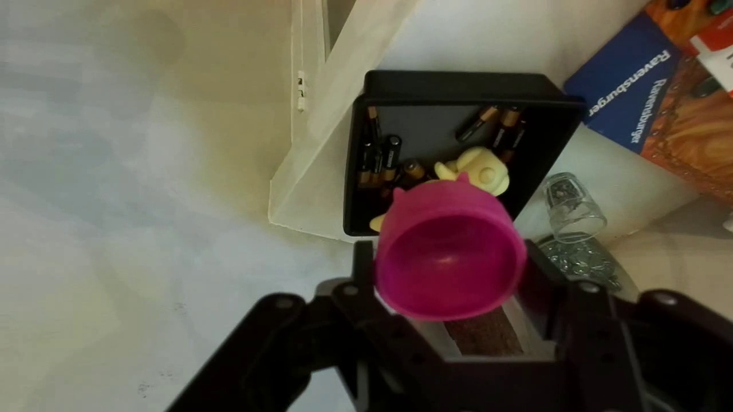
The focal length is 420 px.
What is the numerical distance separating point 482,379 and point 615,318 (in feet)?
0.130

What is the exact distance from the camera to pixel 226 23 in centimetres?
58.8

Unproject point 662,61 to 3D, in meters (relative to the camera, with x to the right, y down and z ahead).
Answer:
(0.195, -0.098, 0.279)

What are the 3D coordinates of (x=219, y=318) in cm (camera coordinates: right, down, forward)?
(-13.5, 9.9, 37.9)

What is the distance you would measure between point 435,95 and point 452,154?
123 millimetres

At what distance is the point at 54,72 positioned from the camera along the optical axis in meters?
0.404

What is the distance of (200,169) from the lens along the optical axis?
44.7 centimetres

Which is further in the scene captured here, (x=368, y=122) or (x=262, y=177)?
(x=262, y=177)

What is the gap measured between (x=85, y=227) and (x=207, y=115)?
0.192 metres

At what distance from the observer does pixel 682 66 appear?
0.914ft

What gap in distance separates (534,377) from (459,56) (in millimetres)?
268

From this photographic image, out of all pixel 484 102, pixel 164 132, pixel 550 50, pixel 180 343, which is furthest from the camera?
pixel 164 132

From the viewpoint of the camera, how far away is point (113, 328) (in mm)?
327

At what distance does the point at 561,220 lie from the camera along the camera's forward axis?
1.425ft

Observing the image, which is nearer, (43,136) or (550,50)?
(550,50)

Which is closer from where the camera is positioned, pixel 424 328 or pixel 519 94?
pixel 519 94

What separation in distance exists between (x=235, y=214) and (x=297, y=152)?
9.8 cm

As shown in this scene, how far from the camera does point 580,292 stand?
0.120m

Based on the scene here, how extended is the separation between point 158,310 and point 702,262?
1.951 feet

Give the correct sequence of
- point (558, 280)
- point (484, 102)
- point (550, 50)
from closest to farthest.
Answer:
point (558, 280) → point (484, 102) → point (550, 50)

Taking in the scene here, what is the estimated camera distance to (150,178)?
41.0cm

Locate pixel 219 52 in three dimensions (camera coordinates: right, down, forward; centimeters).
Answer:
(-19.7, -20.5, 55.1)

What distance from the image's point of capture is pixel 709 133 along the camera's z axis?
0.339m
